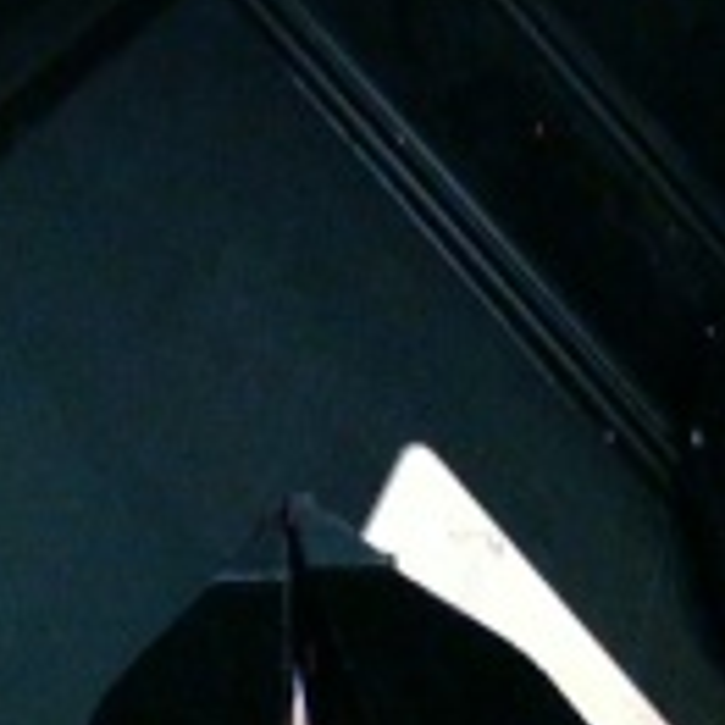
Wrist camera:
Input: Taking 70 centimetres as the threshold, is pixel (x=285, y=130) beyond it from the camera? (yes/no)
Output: No
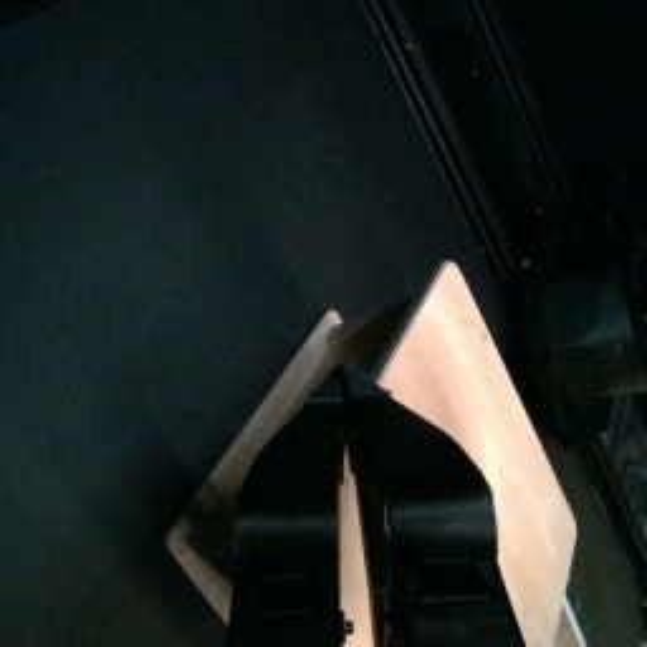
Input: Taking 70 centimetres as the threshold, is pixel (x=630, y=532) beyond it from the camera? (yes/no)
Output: No
